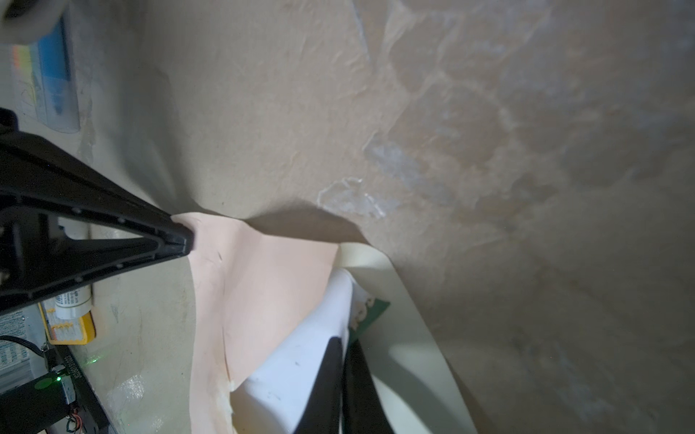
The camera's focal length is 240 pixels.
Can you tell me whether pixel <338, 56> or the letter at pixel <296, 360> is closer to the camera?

Pixel <338, 56>

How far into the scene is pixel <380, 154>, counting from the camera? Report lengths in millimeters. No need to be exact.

80 millimeters

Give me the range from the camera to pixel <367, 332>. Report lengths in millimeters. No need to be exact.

90 millimeters

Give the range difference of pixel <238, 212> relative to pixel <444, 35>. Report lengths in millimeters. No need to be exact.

53 millimeters

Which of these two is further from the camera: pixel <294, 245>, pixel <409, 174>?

Pixel <294, 245>

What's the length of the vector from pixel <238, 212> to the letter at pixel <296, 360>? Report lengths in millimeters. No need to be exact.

71 millimeters

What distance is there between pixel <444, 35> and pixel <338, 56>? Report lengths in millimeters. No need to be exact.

34 millimeters

